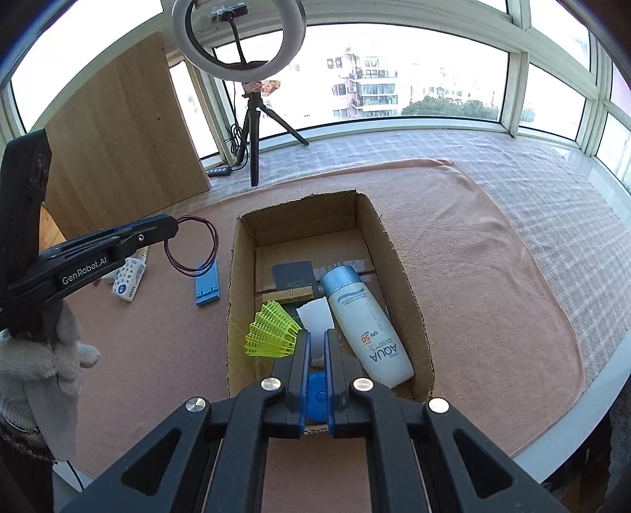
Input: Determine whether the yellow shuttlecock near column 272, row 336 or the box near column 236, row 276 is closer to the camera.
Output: The yellow shuttlecock is the nearer one.
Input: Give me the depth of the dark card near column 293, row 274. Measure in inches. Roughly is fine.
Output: Somewhere near 12 inches.
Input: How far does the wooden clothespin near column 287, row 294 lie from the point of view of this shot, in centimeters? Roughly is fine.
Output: 28 centimeters.
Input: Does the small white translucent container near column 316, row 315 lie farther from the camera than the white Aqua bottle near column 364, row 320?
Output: No
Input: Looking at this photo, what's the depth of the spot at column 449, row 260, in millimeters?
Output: Its depth is about 296 millimeters.
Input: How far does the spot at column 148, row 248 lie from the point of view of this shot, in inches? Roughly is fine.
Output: Maybe 16 inches.
